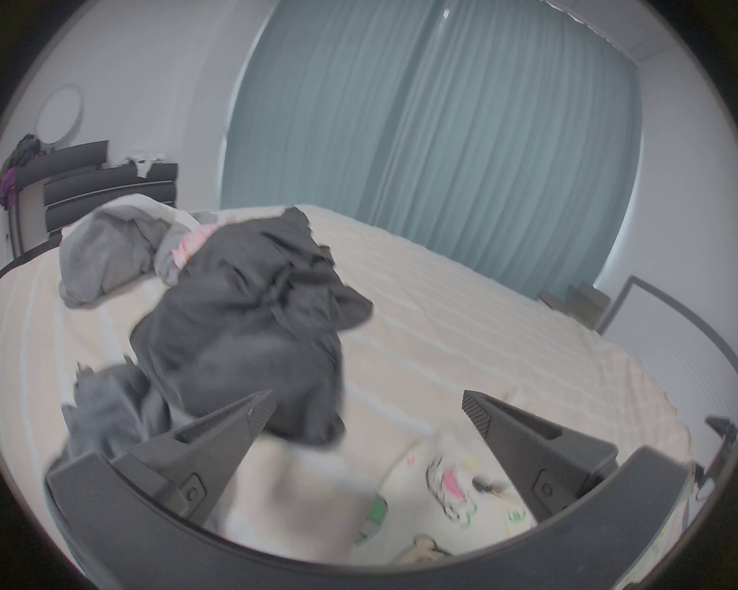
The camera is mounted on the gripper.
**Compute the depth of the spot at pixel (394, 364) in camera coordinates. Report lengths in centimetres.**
~24cm.

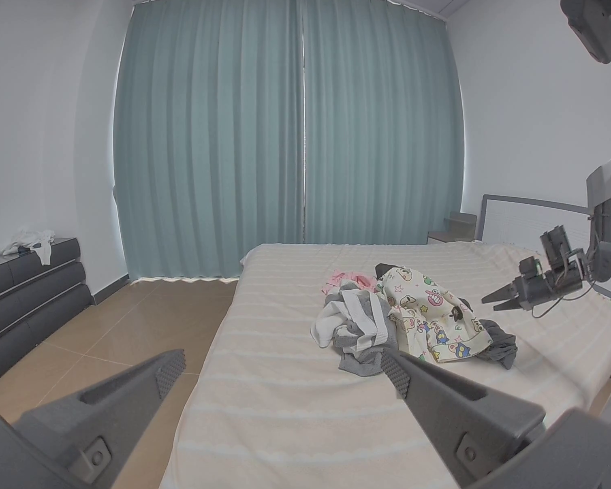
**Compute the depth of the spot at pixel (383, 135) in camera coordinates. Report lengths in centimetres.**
~168cm.

